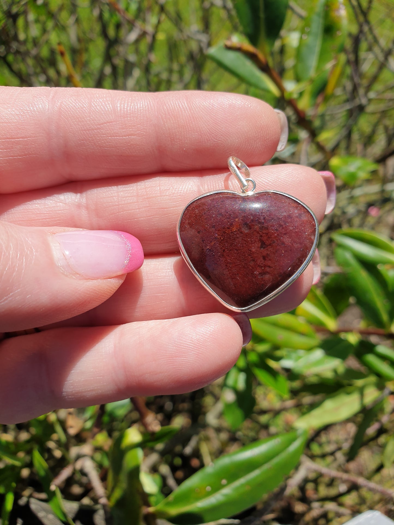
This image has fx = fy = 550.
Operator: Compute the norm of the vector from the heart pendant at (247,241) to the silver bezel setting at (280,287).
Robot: 1.1 cm
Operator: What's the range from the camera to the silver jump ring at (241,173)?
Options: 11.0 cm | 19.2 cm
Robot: 11.0 cm
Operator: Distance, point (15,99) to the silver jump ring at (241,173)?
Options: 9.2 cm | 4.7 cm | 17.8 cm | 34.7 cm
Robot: 4.7 cm
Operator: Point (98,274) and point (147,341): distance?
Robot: 1.6 cm
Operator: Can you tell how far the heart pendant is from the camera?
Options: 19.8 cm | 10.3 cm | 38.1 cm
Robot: 10.3 cm
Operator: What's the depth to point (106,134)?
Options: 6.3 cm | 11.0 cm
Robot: 11.0 cm
